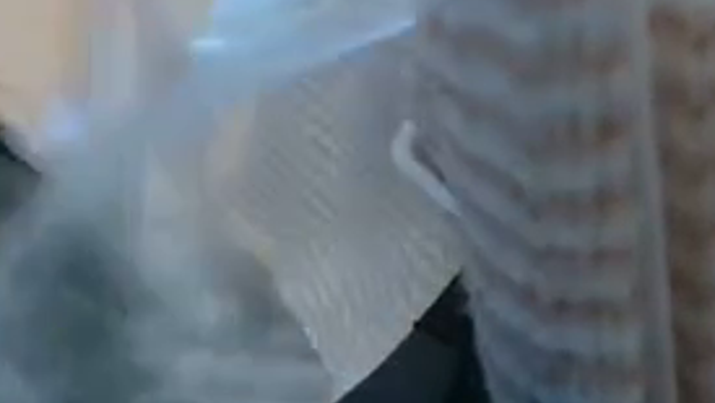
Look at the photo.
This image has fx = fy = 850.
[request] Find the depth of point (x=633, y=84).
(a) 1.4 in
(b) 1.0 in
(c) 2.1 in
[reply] (c)
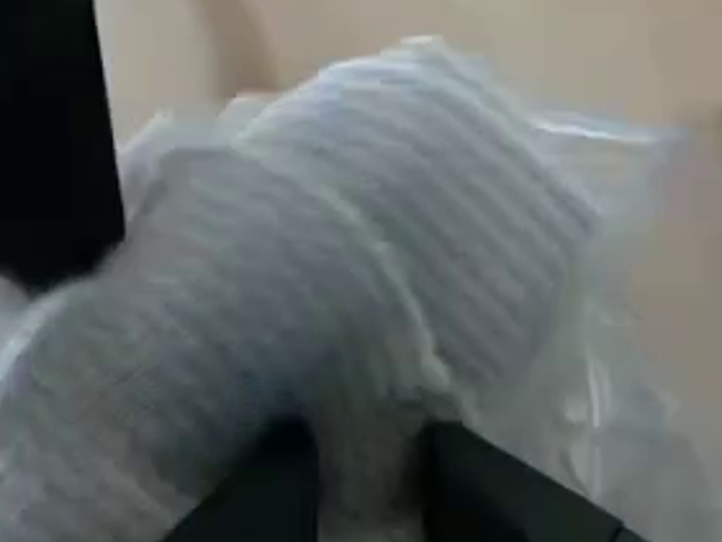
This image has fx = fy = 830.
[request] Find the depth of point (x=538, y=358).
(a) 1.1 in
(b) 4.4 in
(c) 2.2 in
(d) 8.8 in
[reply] (b)
